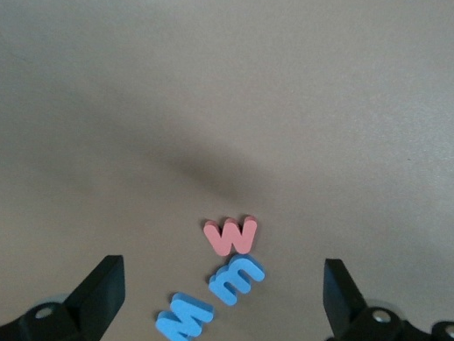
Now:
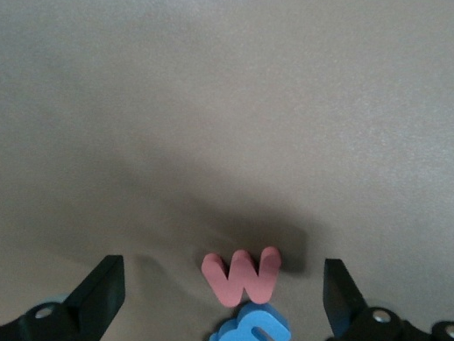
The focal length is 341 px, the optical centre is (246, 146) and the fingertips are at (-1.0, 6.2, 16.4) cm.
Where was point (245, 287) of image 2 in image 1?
[233, 243]
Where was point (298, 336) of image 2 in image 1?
[270, 276]
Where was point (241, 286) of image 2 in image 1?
[230, 242]
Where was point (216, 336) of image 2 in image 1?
[214, 276]
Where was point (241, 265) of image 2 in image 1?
[230, 228]
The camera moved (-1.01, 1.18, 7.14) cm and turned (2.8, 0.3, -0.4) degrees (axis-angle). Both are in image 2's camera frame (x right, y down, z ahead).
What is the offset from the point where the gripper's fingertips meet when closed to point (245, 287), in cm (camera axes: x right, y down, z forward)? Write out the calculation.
Same point in image 1: (233, 243)
Lens distortion: small
With the camera's turn undone = (233, 243) rotated by (-2.8, -0.3, 0.4) degrees = (230, 261)
Shift in y = 261 − 287 = -26 px
Pixels from centre = 261 − 146 = 115 px
Depth = (focal length × move down − pixels from centre × move ahead) ÷ shift = (341 × 1.18 − 115 × 7.14) ÷ (-26) = (402.38 − 821.1) ÷ (-26) = -418.72 ÷ (-26) = 16.1 cm
Right of the camera = (x − centre x) × depth ÷ focal length = (245 − 246) × 16.1 ÷ 341 = 0.0 cm
Down from the camera = (y − centre y) × depth ÷ focal length = (287 − 146) × 16.1 ÷ 341 = 6.7 cm
Offset = (right, down, depth) − fingertips = (0.0, 6.7, 16.1) − (-1.0, 6.2, 16.4) = (1.0, 0.5, -0.3) cm
Between the fingers? yes
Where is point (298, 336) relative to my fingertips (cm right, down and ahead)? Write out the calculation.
Same point in image 1: (270, 276)
Lens distortion: small
With the camera's turn undone = (270, 276) rotated by (-2.8, -0.3, 0.4) degrees = (268, 296)
Shift in y = 296 − 336 = -40 px
Pixels from centre = 296 − 146 = 150 px
Depth = (focal length × move down − pixels from centre × move ahead) ÷ shift = (341 × 1.18 − 150 × 7.14) ÷ (-40) = (402.38 − 1071) ÷ (-40) = -668.62 ÷ (-40) = 16.7 cm
Right of the camera = (x − centre x) × depth ÷ focal length = (298 − 246) × 16.7 ÷ 341 = 2.5 cm
Down from the camera = (y − centre y) × depth ÷ focal length = (336 − 146) × 16.7 ÷ 341 = 9.3 cm
Offset = (right, down, depth) − fingertips = (2.5, 9.3, 16.7) − (-1.0, 6.2, 16.4) = (3.5, 3.1, 0.3) cm
Between the fingers? no
